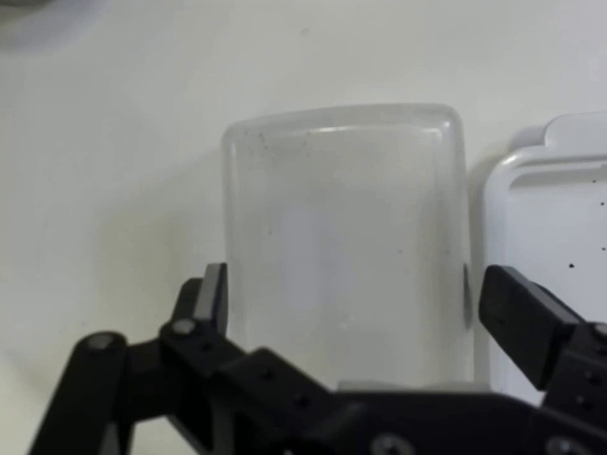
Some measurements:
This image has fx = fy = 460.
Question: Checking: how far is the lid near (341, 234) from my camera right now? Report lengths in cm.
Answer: 21.0 cm

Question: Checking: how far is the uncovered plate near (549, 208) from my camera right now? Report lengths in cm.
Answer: 20.0 cm

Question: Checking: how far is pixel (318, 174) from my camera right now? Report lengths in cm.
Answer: 20.9 cm

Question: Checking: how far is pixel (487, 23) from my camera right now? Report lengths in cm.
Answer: 20.5 cm

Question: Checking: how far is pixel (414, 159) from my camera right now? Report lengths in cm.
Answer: 20.5 cm

